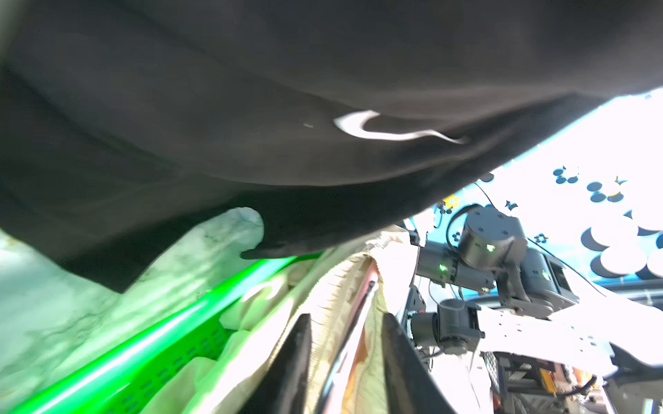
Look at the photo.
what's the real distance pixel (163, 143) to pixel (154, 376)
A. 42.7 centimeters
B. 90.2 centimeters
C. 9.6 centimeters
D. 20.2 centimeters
D
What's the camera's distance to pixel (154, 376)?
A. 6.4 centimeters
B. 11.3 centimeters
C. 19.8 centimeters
C
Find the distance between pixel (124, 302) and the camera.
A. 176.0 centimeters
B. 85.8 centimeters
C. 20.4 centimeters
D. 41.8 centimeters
C
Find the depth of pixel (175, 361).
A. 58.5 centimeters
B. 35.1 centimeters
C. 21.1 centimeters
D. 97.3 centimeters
C
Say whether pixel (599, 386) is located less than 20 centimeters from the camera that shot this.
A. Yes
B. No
B
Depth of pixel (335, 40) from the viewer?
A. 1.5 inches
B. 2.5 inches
B
